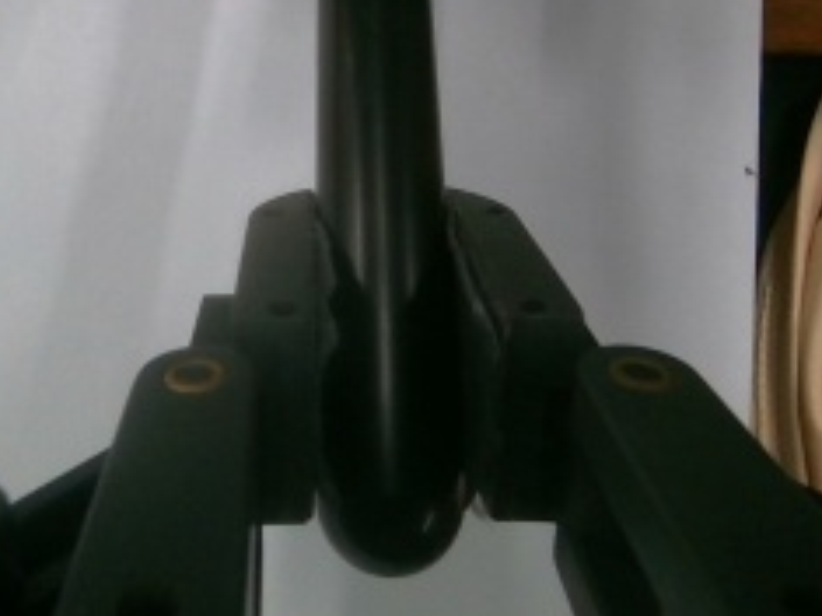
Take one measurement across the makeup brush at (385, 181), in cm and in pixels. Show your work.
Real size ≈ 1.7 cm
Opposite edges: (316, 182), (442, 181)
Size in pixels = √((442 − 316)² + (182 − 181)²) = 126 px
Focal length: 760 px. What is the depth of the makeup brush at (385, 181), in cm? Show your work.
Distance = focal length × real size ÷ size in pixels = 760 × 1.7 ÷ 126 = 10.3 cm
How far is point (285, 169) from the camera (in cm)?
16.9
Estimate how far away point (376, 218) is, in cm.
9.4
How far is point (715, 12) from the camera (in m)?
0.197
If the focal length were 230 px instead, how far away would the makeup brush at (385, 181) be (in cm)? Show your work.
Distance = focal length × real size ÷ size in pixels = 230 × 1.7 ÷ 126 = 3.1 cm
